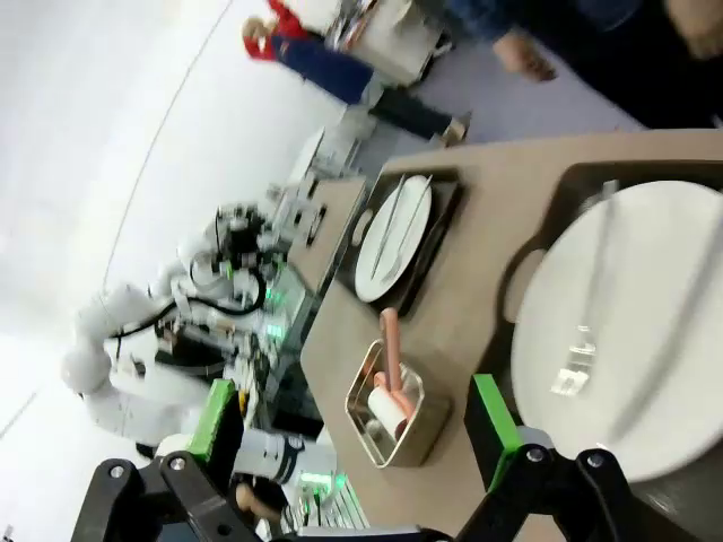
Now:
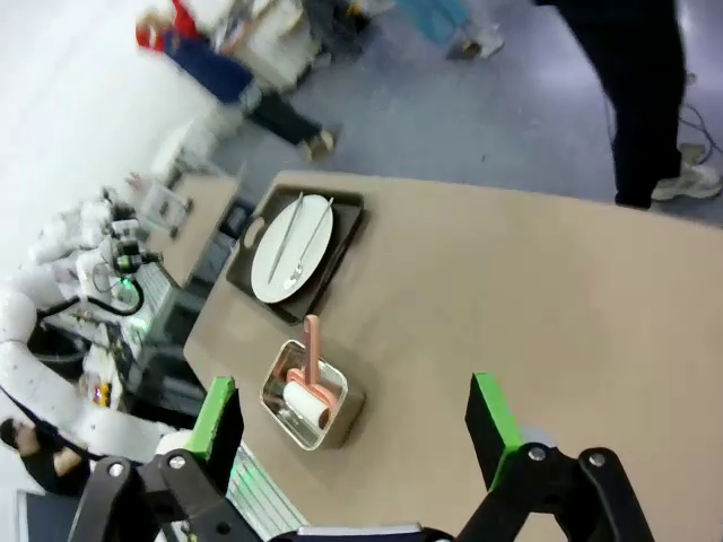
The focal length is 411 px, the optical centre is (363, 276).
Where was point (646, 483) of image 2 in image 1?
out of view
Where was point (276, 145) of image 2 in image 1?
[411, 143]
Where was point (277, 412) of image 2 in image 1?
[366, 423]
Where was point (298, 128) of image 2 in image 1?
[425, 120]
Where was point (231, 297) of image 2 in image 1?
[341, 298]
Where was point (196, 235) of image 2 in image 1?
[327, 239]
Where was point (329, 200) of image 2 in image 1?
[428, 179]
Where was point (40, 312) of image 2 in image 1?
[148, 321]
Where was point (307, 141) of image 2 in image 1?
[440, 134]
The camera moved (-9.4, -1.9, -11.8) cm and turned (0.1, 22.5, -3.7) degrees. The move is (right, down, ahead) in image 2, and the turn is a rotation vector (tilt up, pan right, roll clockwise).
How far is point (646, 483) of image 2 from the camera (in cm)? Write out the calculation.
Match in image 1: out of view, so can't triangulate
Estimated depth ≈ 30.7 cm
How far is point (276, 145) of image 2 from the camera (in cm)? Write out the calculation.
Match in image 1: (411, 143)
Lens distortion: too large to triangulate
Estimated depth ≈ 378.6 cm
